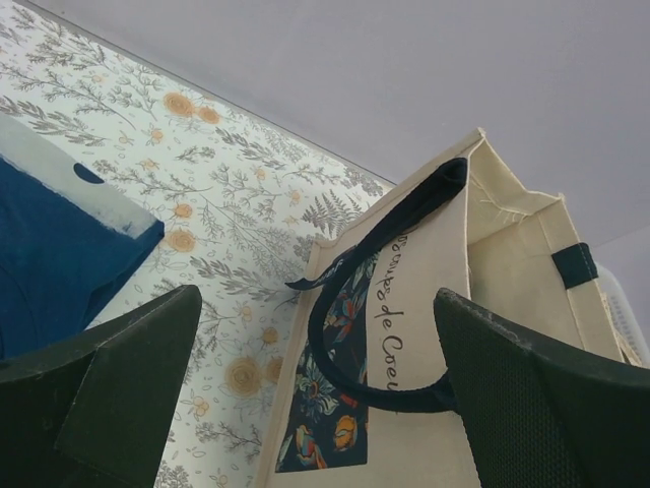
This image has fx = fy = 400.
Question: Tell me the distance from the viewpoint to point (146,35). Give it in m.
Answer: It's roughly 0.523 meters from the lens.

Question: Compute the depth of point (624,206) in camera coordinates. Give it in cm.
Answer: It's 78.7 centimeters away.

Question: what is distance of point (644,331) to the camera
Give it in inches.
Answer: It's about 30.6 inches away.

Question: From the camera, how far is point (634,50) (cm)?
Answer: Somewhere near 52.3 centimeters.

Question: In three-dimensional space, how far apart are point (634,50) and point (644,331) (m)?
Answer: approx 0.547 meters

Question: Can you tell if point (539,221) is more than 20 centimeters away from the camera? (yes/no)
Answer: yes

